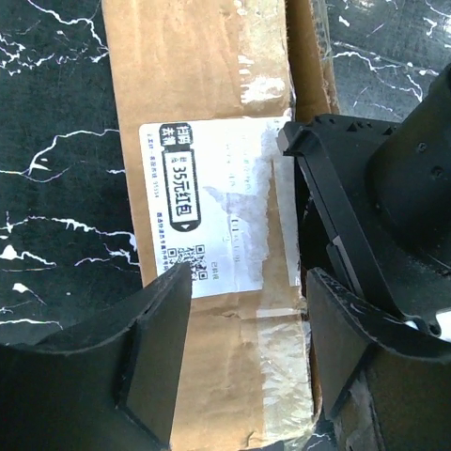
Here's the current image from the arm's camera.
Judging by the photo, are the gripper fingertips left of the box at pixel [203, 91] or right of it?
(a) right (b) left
(a)
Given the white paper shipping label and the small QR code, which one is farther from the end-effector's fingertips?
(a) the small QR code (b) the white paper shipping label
(b)
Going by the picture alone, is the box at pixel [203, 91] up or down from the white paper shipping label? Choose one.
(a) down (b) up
(b)
